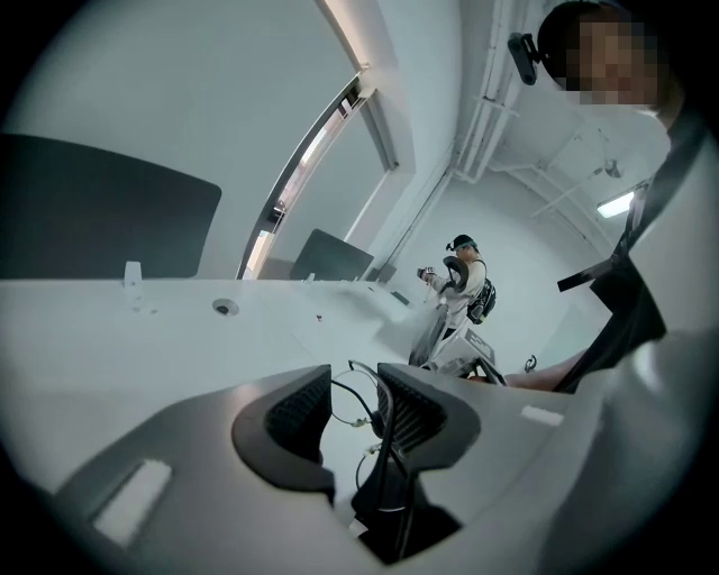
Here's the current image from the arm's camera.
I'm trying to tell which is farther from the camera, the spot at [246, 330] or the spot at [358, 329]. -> The spot at [358, 329] lies farther out.
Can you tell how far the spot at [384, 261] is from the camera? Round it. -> Looks like 217 cm.
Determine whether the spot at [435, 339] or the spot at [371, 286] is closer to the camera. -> The spot at [435, 339], it seems.
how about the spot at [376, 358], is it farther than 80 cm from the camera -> no
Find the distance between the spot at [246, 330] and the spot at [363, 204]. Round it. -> About 126 cm.
